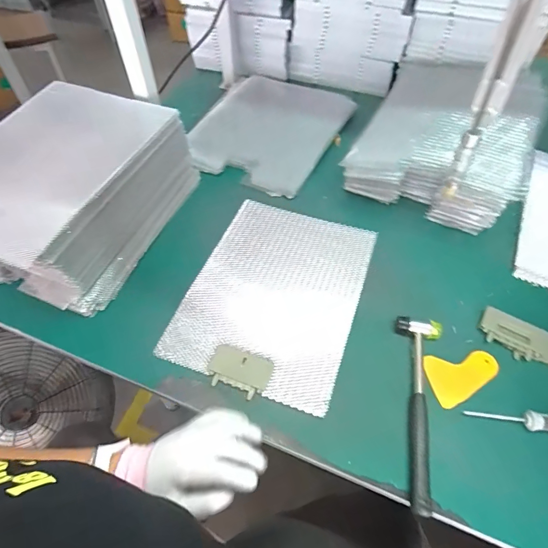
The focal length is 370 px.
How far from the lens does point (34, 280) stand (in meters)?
0.53

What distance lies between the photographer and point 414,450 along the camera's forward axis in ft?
1.47

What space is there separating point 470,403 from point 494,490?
102mm

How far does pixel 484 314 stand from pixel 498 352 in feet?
0.19

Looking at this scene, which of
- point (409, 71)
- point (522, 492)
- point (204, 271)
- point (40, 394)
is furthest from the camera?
point (40, 394)

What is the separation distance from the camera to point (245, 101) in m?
0.84

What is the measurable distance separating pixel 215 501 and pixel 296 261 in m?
0.36

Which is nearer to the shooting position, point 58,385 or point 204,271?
point 204,271

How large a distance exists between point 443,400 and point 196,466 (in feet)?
1.05

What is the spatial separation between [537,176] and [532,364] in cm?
37.9

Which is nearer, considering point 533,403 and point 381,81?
point 533,403

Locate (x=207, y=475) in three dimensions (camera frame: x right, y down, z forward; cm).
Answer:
(-6.6, 20.1, 37.3)

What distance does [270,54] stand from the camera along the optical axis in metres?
0.90

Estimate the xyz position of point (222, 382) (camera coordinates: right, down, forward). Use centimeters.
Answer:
(-6.9, 14.6, 50.5)

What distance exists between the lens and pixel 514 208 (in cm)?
66.9

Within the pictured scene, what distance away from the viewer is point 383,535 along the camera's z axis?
0.58 meters

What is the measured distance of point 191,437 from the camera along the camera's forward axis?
1.326 ft

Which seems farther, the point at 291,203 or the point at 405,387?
the point at 291,203

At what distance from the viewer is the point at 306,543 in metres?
0.54

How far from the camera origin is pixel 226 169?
74.7 cm

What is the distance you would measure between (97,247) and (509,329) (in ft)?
1.98

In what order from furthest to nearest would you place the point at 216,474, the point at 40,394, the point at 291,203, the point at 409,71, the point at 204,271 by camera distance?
the point at 40,394 > the point at 409,71 > the point at 291,203 > the point at 204,271 > the point at 216,474

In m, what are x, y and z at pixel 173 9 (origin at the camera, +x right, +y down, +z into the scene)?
(-0.615, -1.619, 2.293)
